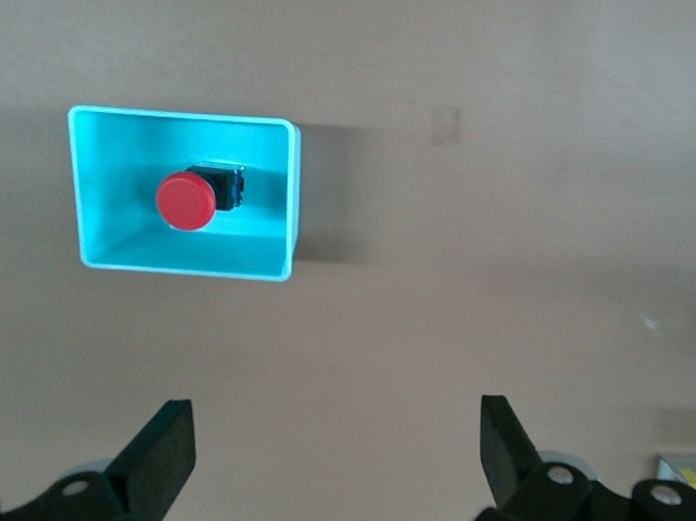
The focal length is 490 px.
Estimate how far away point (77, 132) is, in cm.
31.3
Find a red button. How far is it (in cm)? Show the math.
Position in the image: (186, 200)
Endpoints: (156, 201), (215, 201)
Size in pixels = 215 - 156 = 59 px
True size ~ 3.9 cm
Depth = focal length * true size / size in pixels = 490 * 3.9 / 59 = 32.4 cm
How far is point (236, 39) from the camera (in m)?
0.362
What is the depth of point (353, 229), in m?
0.400
